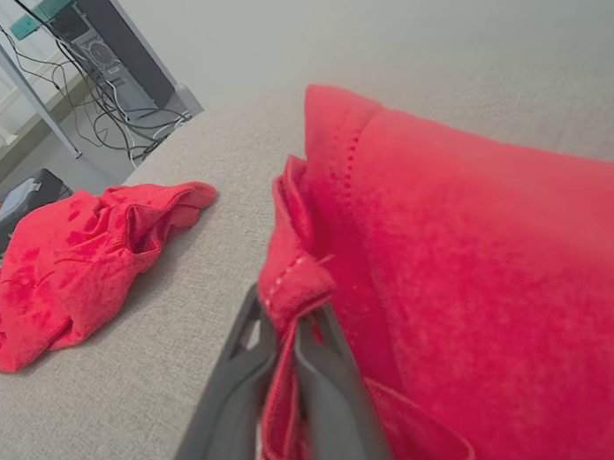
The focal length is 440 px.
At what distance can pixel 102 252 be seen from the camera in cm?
24.0

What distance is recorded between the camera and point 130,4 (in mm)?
865

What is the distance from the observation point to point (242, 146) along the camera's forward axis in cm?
34.3

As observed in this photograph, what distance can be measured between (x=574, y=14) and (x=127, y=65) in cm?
141.6

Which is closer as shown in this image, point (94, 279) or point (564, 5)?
point (94, 279)

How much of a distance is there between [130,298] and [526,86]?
255mm

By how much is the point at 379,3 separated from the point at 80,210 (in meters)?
0.521

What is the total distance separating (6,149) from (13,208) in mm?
1452

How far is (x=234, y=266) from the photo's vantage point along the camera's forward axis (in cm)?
23.5

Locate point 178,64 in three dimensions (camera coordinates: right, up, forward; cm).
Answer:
(-27.5, 35.2, 92.9)

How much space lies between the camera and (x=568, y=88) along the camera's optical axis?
0.720 ft

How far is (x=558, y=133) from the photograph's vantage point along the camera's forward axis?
19.8cm

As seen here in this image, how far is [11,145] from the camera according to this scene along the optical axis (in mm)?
2251

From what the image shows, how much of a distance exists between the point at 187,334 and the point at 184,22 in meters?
0.781

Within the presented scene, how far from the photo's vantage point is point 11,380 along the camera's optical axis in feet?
0.918

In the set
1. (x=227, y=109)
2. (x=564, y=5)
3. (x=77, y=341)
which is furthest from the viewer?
(x=564, y=5)

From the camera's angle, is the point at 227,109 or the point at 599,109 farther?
the point at 227,109

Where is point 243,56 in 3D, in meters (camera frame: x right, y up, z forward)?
(-0.121, 0.327, 0.834)

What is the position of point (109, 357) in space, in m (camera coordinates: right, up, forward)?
(-0.113, -0.073, 0.238)

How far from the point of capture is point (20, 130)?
2312 millimetres

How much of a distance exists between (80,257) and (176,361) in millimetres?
92

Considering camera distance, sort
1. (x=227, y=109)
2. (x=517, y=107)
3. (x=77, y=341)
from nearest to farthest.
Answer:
(x=517, y=107), (x=77, y=341), (x=227, y=109)

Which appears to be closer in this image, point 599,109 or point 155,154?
point 599,109
